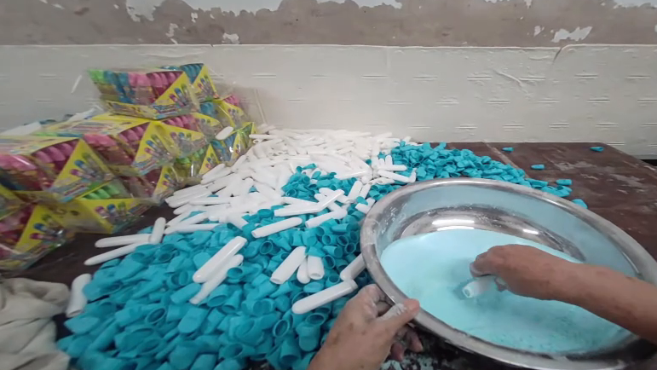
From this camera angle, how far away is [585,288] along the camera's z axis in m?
0.21

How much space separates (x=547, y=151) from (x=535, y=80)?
0.31m

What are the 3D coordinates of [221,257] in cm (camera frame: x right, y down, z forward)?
(-14.4, 13.3, 41.0)

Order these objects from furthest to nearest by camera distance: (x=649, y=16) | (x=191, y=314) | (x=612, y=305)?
(x=649, y=16), (x=191, y=314), (x=612, y=305)

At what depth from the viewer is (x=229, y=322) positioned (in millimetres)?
350

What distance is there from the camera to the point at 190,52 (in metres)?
0.79

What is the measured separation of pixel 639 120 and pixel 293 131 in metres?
1.21

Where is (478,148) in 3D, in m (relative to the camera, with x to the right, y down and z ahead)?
(0.519, -0.167, 0.842)

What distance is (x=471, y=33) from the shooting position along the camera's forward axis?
0.64m

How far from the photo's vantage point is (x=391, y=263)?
1.311 ft

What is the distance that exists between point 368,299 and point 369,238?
0.371 feet

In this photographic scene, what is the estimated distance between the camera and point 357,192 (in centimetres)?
60.3

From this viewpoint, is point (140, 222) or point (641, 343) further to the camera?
point (140, 222)

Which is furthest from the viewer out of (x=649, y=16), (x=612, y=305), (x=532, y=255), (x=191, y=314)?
(x=649, y=16)

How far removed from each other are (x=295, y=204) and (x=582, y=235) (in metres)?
0.49

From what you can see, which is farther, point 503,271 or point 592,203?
point 592,203

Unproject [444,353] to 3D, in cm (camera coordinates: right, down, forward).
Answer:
(14.0, 26.7, 31.1)

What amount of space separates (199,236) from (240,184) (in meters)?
0.23

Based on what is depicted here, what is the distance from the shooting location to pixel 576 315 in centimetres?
27.8

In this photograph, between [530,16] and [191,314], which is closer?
[191,314]

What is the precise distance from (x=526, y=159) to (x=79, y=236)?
112.5 centimetres

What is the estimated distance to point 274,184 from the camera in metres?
0.65

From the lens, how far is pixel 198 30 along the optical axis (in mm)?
743
